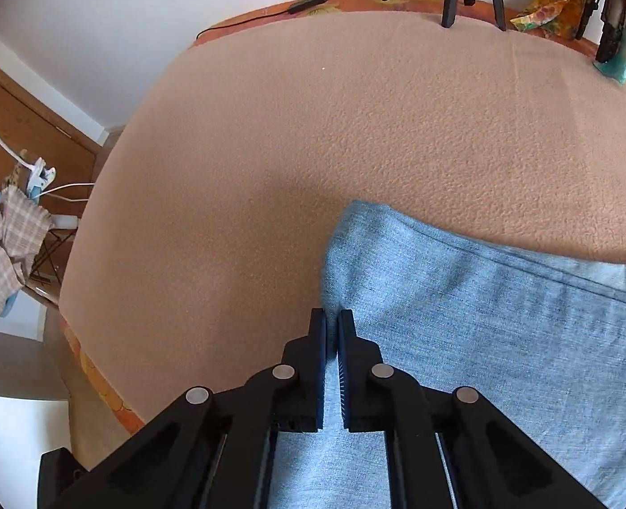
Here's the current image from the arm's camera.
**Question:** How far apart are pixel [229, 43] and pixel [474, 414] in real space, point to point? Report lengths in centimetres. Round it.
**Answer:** About 48 cm, straight-line.

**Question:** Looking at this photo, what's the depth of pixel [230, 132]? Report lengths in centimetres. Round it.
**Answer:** Close to 24 cm.

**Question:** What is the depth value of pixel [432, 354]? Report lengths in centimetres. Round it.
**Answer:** Approximately 13 cm.

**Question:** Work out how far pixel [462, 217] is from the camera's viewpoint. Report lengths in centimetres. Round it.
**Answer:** Roughly 15 cm from the viewpoint.

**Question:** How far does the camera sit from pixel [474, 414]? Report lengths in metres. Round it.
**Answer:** Depth: 0.06 m.

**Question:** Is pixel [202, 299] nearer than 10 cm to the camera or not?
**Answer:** nope

